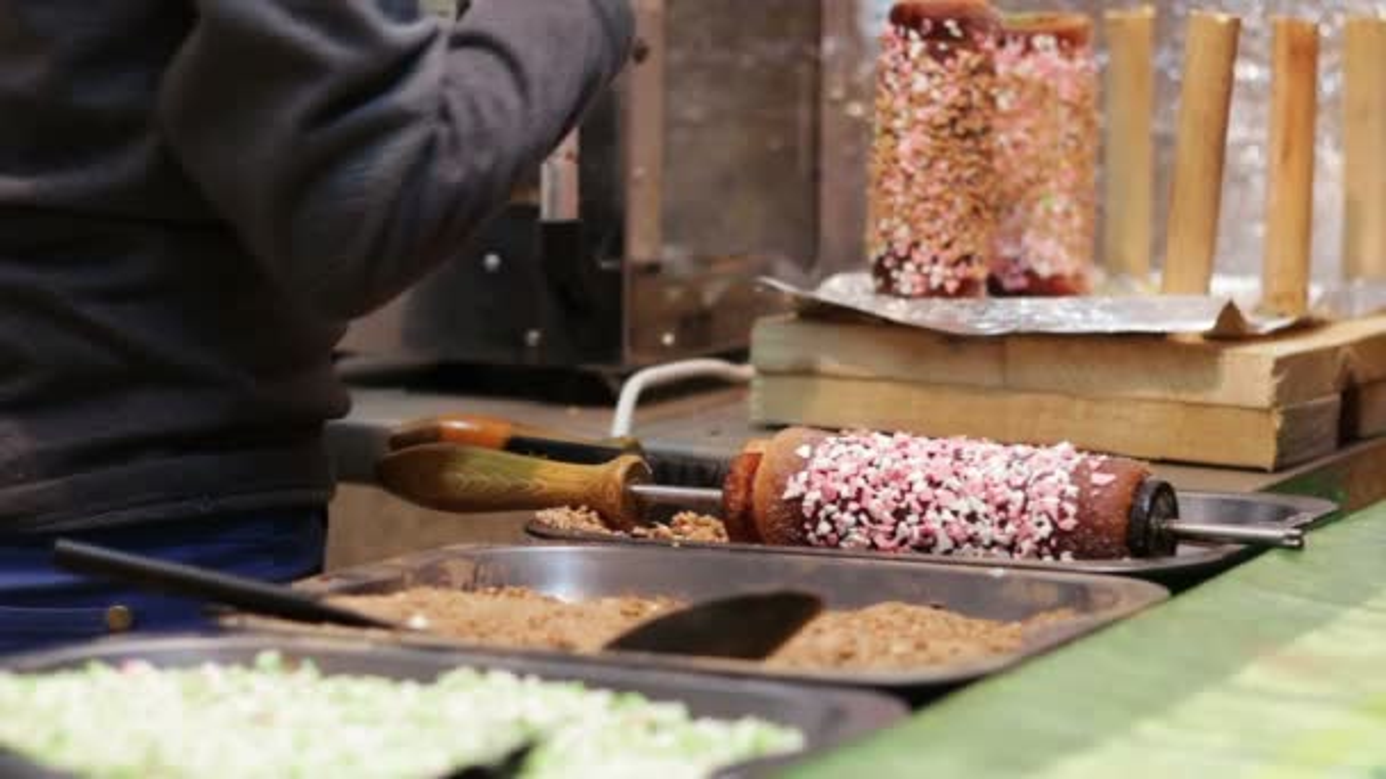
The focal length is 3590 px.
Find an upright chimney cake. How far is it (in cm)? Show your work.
Pixel: (1045, 156)
Opposite edges: (1045, 294), (1047, 14)
Apparent span = √((1047 − 1045)² + (294 − 14)²) = 280 px
Real span ≈ 21.9 cm
Distance from the camera = focal length × real span / apparent span = 3590 × 21.9 / 280 = 280.8 cm
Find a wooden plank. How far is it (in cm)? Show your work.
Pixel: (1056, 420)
Opposite edges: (755, 397), (1334, 438)
Apparent span = √((1334 − 755)² + (438 − 397)²) = 580 px
Real span ≈ 42.4 cm
Distance from the camera = focal length × real span / apparent span = 3590 × 42.4 / 580 = 262.4 cm
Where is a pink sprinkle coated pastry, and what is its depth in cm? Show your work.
Pixel: (942, 495)
Opposite edges: (785, 490), (1111, 484)
Apparent span = √((1111 − 785)² + (490 − 484)²) = 326 px
Real span ≈ 18.7 cm
Distance from the camera = focal length × real span / apparent span = 3590 × 18.7 / 326 = 205.9 cm
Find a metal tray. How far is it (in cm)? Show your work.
Pixel: (764, 572)
Opposite edges: (251, 627), (1161, 600)
Apparent span = √((1161 − 251)² + (627 − 600)²) = 910 px
Real span ≈ 50.1 cm
Distance from the camera = focal length × real span / apparent span = 3590 × 50.1 / 910 = 197.6 cm
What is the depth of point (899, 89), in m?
2.66
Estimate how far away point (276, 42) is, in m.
1.90
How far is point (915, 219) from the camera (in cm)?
268.1
